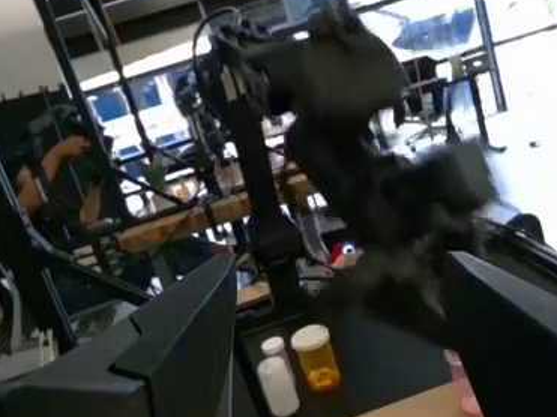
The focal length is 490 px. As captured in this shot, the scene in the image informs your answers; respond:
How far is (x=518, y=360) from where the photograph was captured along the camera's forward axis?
7.5 cm

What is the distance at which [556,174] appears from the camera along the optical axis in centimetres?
323.0

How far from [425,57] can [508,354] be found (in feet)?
13.422

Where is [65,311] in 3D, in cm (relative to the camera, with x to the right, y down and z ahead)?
(-33.9, 16.4, 80.6)

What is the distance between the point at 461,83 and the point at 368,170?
3.934 m

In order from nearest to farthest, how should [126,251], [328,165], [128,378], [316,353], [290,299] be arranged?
[128,378] < [328,165] < [316,353] < [290,299] < [126,251]

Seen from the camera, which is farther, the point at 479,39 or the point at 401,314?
the point at 479,39

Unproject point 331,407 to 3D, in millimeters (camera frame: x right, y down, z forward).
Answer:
(60, 224, 554)

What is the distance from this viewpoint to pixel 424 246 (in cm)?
31.8

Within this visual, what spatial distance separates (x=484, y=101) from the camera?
12.954 feet

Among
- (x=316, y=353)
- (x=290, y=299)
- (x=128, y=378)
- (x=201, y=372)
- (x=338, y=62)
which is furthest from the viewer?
(x=290, y=299)

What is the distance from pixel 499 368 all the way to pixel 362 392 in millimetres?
514

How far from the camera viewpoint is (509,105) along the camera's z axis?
12.824 feet

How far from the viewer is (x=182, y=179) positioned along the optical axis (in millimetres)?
2161

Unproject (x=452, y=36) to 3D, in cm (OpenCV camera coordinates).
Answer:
(144.2, -142.2, 396.7)

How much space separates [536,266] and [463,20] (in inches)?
150.73

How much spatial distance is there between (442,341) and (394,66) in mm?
175

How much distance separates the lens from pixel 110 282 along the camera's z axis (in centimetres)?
76.8

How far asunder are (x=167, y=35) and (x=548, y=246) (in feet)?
12.353

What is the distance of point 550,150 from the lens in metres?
3.687

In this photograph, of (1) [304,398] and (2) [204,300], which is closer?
(2) [204,300]

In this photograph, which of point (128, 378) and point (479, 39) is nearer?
point (128, 378)

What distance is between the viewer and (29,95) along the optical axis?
3627 millimetres
